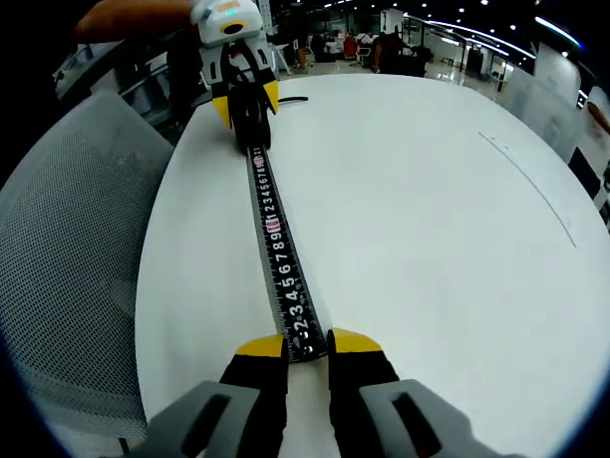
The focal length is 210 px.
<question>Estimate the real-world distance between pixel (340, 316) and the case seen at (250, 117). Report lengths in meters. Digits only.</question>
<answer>0.233</answer>
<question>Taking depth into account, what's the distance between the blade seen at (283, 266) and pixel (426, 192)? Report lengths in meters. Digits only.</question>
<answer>0.163</answer>
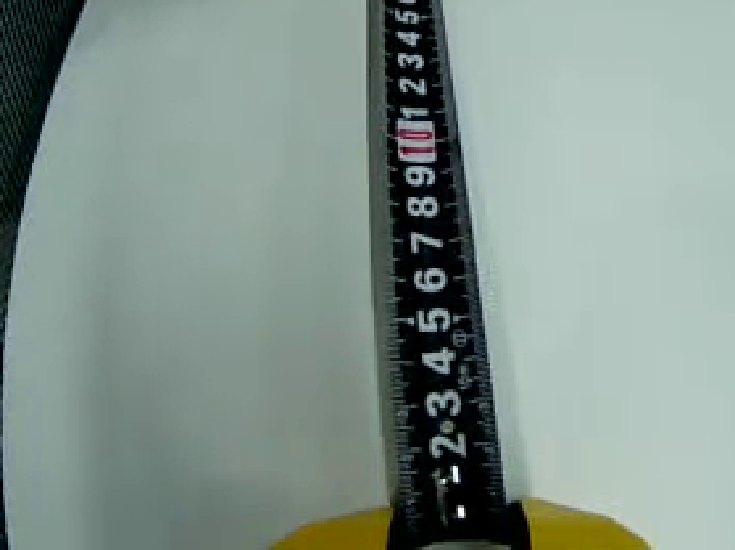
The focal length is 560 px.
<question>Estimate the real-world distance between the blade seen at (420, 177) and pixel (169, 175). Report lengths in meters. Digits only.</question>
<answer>0.085</answer>
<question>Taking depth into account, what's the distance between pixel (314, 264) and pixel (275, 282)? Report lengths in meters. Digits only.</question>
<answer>0.012</answer>
